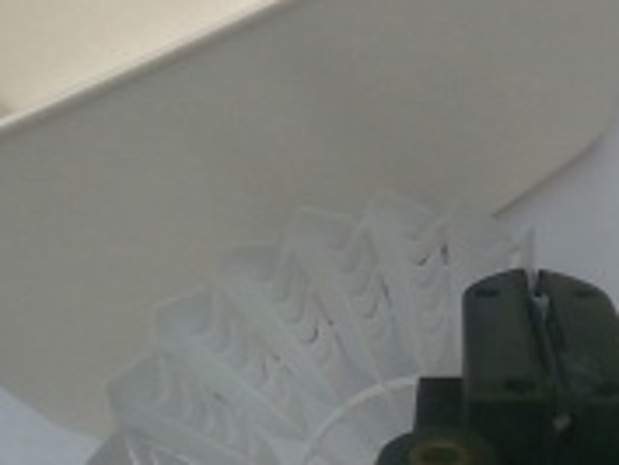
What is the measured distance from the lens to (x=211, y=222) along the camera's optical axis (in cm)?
19.3

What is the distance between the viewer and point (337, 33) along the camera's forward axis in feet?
0.553

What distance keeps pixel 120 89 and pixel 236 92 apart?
0.081 ft

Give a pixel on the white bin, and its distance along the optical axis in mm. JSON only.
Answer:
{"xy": [239, 103], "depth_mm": 168}

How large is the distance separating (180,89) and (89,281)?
5.4cm

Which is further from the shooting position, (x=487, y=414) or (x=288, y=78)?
(x=288, y=78)

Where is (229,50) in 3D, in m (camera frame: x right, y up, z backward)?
(-0.015, 0.035, -0.157)

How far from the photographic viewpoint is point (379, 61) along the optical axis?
0.183 metres

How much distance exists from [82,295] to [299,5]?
0.085 metres

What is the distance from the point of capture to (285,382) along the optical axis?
0.542 ft

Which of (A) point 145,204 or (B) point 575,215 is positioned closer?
(A) point 145,204

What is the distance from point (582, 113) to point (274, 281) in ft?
0.514

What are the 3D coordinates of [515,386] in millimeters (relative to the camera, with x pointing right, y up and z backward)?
(22, -17, -80)

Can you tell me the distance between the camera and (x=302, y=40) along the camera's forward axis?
165 millimetres

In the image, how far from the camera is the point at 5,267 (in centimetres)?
17.0

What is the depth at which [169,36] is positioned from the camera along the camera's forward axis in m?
0.368

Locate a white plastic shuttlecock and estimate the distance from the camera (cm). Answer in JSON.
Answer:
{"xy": [274, 386], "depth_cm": 16.5}

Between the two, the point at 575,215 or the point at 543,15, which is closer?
the point at 543,15

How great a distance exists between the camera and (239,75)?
16.3 centimetres
